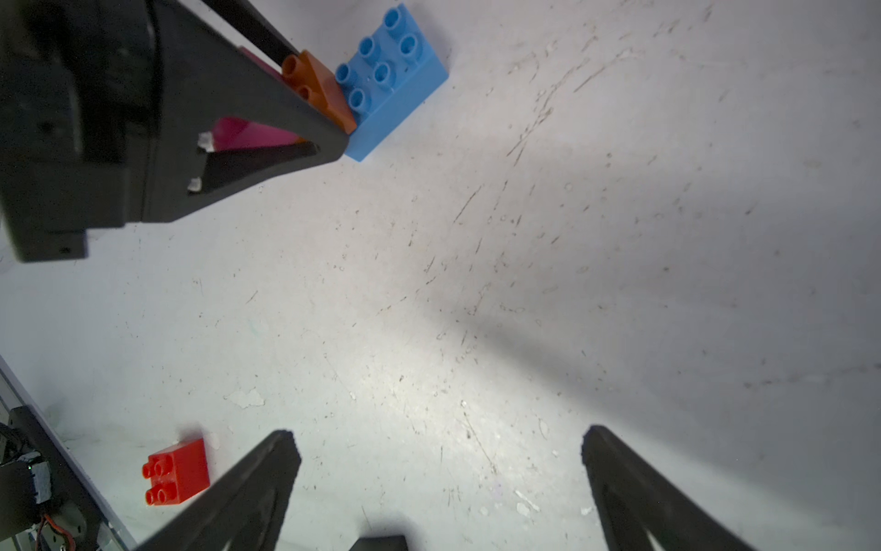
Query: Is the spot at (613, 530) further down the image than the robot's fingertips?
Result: yes
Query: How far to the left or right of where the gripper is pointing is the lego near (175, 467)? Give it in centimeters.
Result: 17.6 to the left
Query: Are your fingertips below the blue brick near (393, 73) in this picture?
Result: yes
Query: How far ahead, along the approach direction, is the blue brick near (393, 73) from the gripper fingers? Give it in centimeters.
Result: 10.2
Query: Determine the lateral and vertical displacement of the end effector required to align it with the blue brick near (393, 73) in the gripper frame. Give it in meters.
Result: 0.021 to the left, 0.099 up
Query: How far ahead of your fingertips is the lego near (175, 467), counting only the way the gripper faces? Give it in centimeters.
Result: 6.7
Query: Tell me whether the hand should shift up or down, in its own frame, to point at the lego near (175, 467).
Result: down
